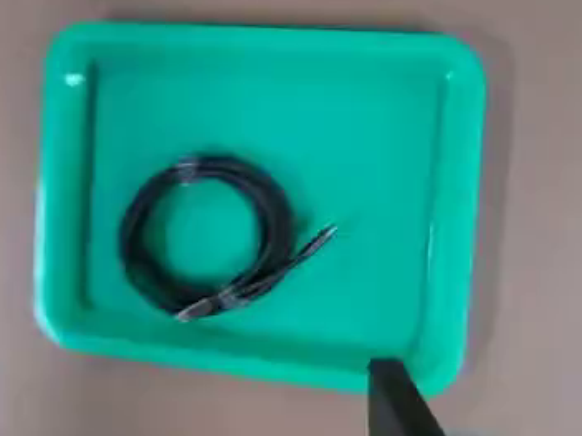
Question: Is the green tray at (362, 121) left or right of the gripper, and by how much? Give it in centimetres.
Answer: Right 11.6 centimetres.

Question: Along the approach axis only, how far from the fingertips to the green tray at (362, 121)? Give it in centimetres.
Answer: 33.8 centimetres.

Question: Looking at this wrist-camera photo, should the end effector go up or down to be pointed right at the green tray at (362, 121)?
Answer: Up.

